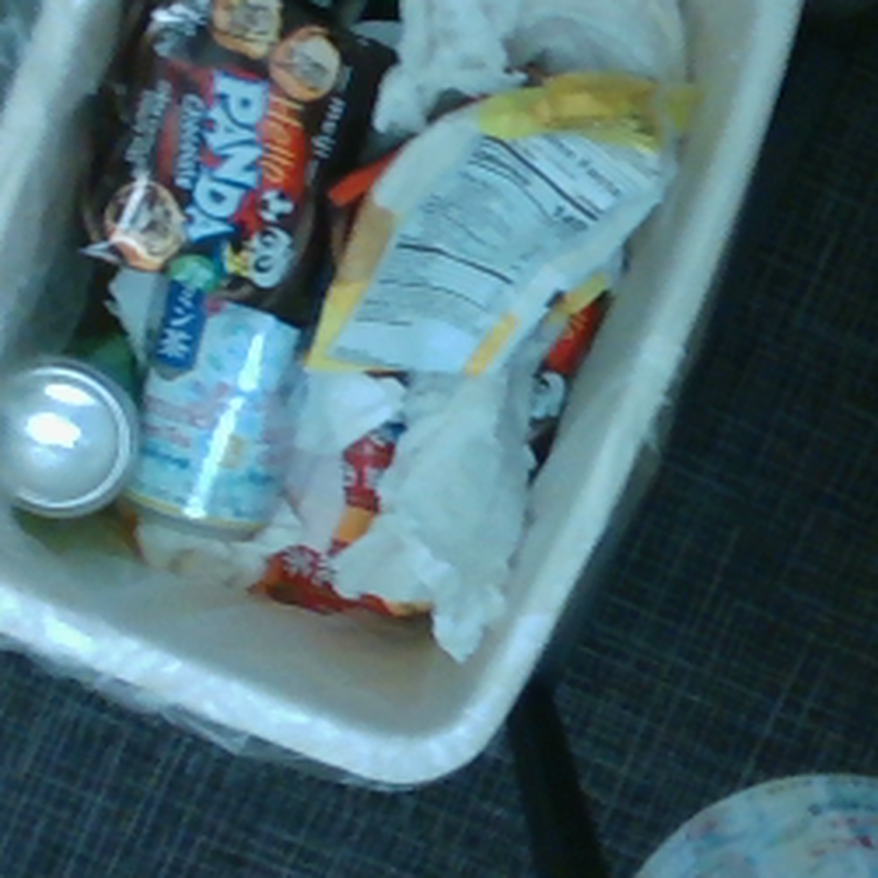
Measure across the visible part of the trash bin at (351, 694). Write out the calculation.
Physical span ~ 21.9 cm
Edges: (4, 99), (673, 385)
Span in the image = sqrt((673 - 4)**2 + (385 - 99)**2) = 728 px
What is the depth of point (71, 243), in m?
0.694
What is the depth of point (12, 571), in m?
0.679
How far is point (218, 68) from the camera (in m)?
0.679
